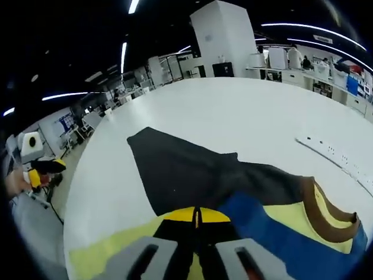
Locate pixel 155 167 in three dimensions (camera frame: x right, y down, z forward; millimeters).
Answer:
(-61, 51, 230)

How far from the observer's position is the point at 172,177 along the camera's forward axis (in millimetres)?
196

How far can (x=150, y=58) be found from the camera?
459.2cm

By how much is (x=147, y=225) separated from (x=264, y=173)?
17.5 centimetres

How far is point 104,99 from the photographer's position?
4529mm

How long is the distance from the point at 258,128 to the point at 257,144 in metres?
0.063

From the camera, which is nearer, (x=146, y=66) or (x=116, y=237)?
(x=116, y=237)

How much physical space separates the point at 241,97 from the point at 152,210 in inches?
18.35

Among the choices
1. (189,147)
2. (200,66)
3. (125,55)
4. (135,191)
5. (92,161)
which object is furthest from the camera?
(125,55)

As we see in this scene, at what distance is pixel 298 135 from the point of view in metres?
0.188

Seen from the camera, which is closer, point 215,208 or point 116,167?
point 215,208

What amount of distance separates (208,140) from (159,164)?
0.110 meters

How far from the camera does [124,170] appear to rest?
0.249 metres

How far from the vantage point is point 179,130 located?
326mm

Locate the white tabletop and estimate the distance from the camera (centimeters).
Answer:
(235, 117), 31.4 centimeters

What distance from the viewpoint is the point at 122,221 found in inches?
5.63

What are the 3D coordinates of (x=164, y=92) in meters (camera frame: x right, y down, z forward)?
(-0.177, -0.386, 0.964)

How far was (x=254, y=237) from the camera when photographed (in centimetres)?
8.3
